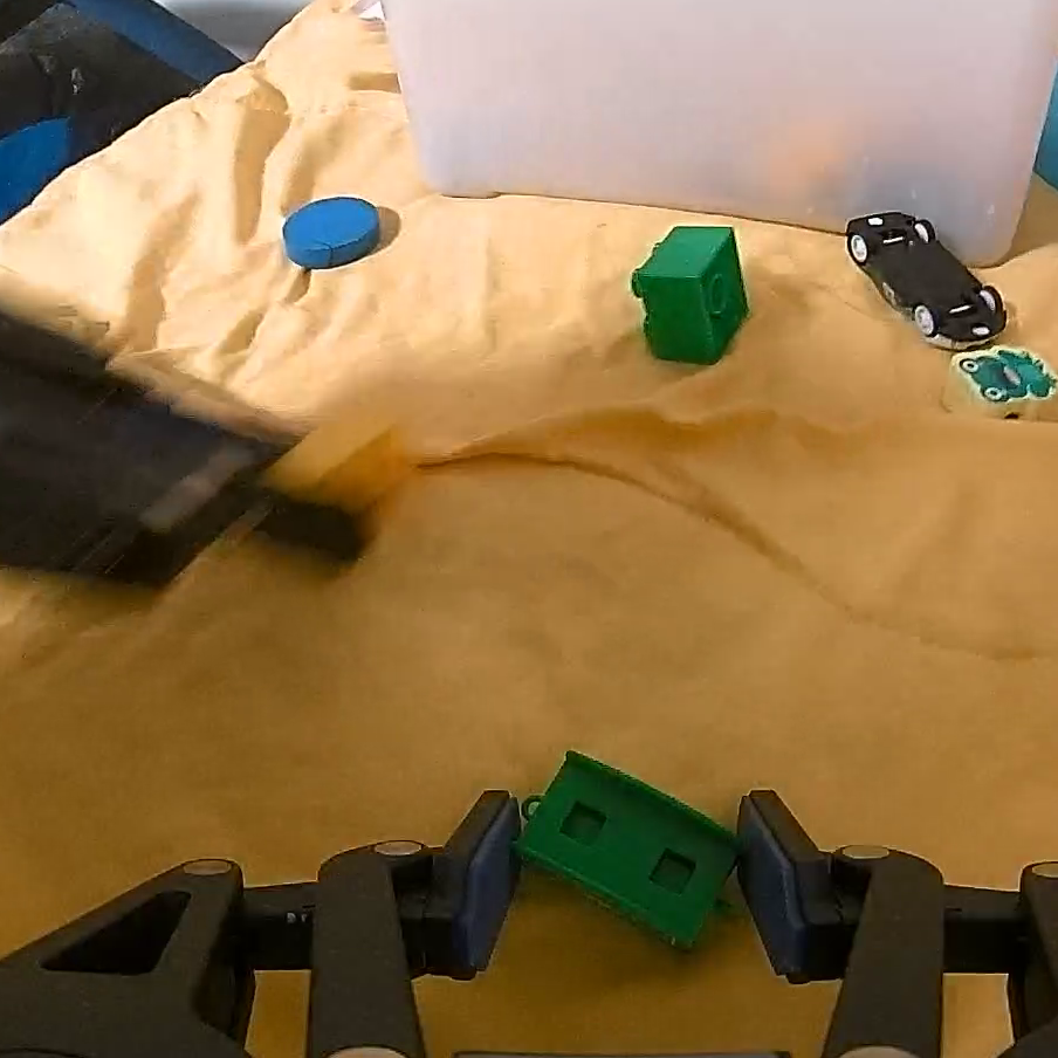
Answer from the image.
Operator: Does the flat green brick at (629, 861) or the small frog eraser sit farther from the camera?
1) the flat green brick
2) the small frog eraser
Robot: 2) the small frog eraser
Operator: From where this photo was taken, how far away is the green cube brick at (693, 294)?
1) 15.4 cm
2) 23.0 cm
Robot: 2) 23.0 cm
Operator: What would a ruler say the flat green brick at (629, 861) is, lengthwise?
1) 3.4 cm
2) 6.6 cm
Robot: 1) 3.4 cm
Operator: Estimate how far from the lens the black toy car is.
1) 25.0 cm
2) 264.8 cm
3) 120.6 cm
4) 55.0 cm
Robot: 1) 25.0 cm
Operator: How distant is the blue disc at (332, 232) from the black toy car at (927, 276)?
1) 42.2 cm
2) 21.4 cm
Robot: 2) 21.4 cm
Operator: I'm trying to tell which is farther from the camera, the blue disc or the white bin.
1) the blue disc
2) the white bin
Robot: 1) the blue disc
